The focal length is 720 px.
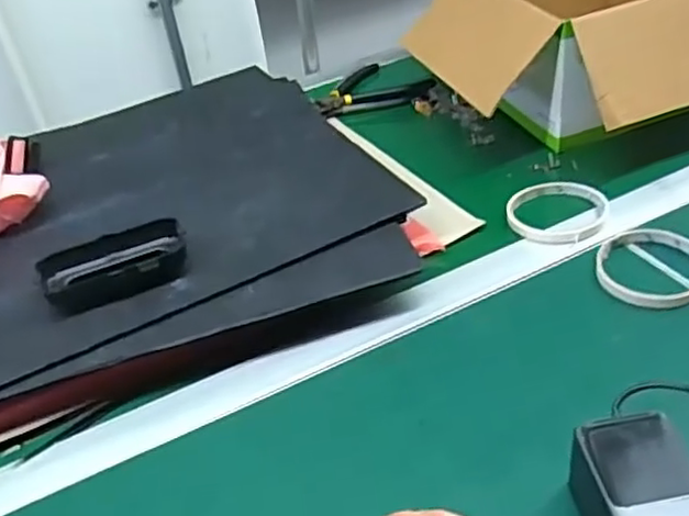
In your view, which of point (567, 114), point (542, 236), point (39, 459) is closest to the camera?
point (39, 459)

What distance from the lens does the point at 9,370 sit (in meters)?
0.500

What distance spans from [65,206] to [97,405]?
0.213m

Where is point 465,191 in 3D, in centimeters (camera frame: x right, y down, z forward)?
(11.6, -6.4, 69.4)

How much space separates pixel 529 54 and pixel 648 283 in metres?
0.229

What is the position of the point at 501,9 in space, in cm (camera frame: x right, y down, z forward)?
(14.1, -22.3, 64.7)

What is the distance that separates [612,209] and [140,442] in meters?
0.425

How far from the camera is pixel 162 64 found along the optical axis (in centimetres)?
111.5

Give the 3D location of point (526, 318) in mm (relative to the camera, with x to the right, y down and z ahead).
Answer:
(137, 46, 541)

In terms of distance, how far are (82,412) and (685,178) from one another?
1.766ft

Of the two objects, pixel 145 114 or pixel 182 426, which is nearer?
pixel 182 426

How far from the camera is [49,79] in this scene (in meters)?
1.047

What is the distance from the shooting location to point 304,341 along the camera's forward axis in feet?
1.779

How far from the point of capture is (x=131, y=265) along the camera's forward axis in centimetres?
53.7

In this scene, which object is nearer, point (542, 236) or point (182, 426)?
point (182, 426)

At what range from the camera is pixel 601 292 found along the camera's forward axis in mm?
549

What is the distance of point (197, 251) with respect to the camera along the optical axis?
1.905ft

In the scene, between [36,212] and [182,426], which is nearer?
[182,426]

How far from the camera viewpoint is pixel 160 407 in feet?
1.682

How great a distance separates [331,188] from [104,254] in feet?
0.659

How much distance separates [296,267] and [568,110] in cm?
31.1

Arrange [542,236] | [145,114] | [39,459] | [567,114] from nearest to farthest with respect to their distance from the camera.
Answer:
[39,459], [542,236], [567,114], [145,114]

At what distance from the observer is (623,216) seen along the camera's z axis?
610 mm
